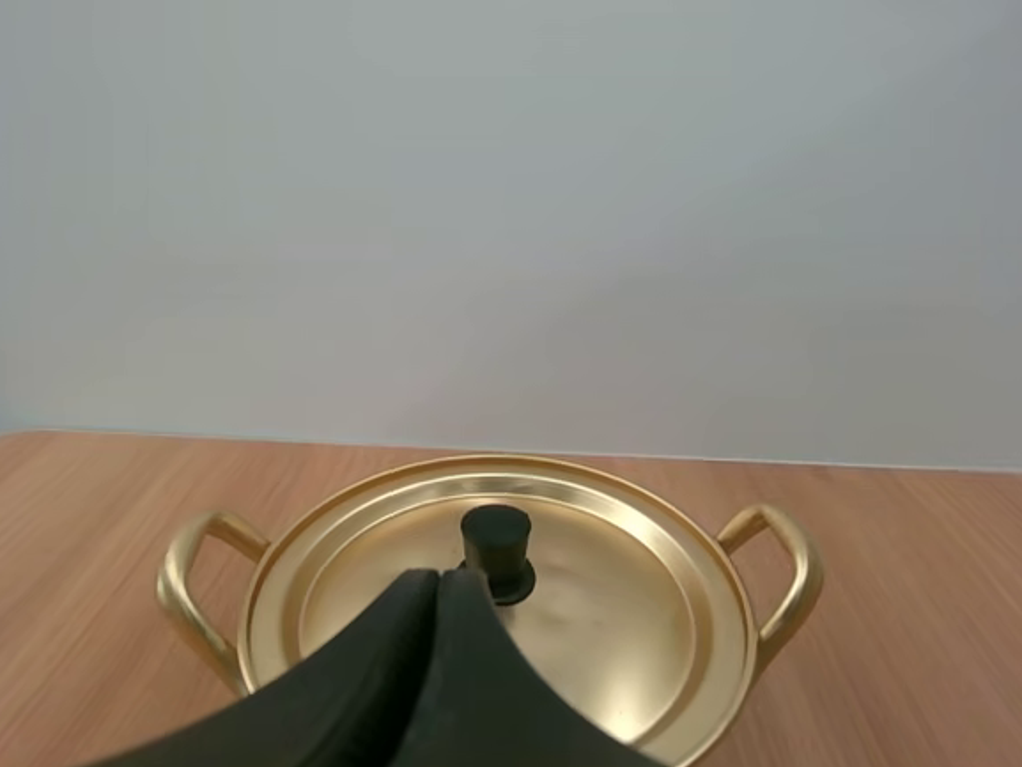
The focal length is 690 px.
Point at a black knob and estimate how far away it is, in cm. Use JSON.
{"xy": [496, 544], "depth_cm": 21.3}
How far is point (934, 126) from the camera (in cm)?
34.8
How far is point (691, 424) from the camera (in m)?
0.43
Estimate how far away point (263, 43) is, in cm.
33.4
